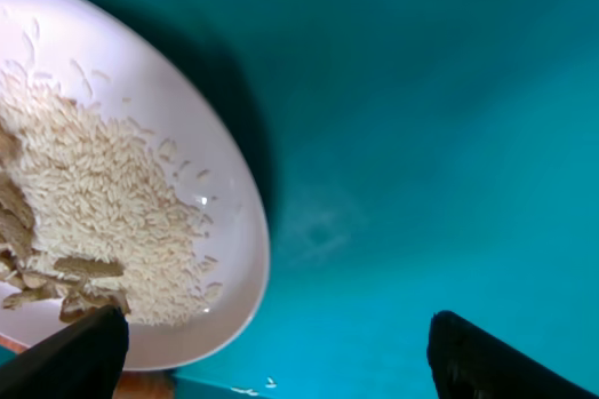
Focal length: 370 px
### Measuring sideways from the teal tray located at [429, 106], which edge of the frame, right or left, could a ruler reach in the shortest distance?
right

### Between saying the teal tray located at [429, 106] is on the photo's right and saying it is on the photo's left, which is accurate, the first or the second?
the first

